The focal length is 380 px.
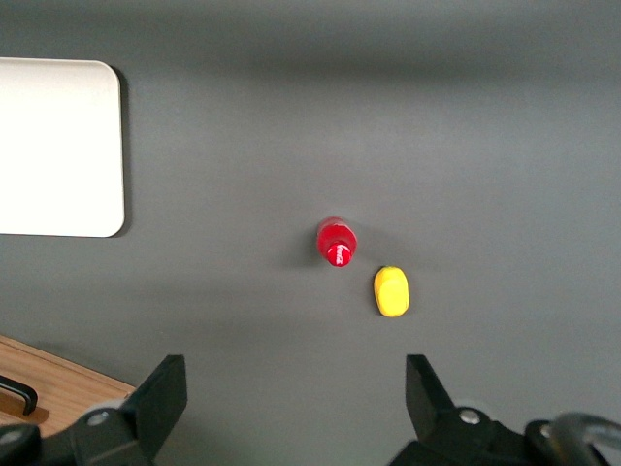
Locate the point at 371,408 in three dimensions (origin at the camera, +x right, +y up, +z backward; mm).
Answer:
(96, -300, -638)

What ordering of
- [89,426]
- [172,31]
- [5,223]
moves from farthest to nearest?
[5,223] > [172,31] > [89,426]

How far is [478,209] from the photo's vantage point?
1.937 ft

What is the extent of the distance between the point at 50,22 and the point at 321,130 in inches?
17.11

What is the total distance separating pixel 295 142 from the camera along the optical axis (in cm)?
57.7

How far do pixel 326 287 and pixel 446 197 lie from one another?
0.239 m

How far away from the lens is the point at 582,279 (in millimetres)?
606

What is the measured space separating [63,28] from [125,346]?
50.5 cm

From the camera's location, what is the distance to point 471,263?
60.3 centimetres

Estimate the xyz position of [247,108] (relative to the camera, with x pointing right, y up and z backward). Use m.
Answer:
(-0.103, 0.191, -0.570)

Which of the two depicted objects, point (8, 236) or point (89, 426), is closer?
point (89, 426)

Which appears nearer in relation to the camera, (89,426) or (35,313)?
(89,426)

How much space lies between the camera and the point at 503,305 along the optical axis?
2.008 ft

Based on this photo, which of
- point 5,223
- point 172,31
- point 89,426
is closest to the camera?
point 89,426

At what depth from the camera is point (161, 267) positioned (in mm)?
606

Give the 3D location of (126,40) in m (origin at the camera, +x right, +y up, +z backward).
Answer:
(-0.284, 0.291, -0.557)

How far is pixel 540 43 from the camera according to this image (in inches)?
21.88

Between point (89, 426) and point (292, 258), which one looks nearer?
point (89, 426)

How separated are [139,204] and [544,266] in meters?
0.660

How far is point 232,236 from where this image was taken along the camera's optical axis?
0.598 m

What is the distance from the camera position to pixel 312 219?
594 mm

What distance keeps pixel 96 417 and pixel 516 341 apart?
2.193 feet

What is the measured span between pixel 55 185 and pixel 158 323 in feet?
0.896
